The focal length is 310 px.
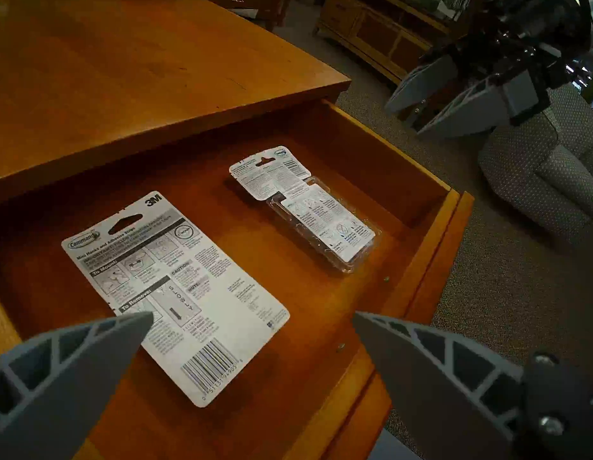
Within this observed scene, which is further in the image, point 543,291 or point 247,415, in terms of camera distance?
point 543,291

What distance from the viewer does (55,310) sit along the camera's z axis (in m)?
0.191

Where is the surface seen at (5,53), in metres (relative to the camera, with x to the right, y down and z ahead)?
(-0.260, -0.165, 0.207)

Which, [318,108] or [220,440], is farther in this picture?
[318,108]

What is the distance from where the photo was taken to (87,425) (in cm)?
6.7

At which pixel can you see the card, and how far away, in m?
(176, 295), 0.220 m

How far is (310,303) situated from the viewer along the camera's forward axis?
11.58 inches

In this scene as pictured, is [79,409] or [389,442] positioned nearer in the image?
[79,409]

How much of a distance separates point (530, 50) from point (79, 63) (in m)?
0.358

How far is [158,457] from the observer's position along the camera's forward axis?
0.166m

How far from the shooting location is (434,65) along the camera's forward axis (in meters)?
0.283

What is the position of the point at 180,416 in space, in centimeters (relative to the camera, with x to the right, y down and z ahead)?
(-7.5, 12.5, 18.7)

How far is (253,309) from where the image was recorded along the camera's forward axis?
234 millimetres

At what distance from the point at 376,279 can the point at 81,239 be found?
0.295m

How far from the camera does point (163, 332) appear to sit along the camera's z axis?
0.199 m

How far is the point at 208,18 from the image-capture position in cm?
43.7

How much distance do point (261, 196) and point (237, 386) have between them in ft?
0.612

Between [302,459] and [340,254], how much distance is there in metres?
0.198
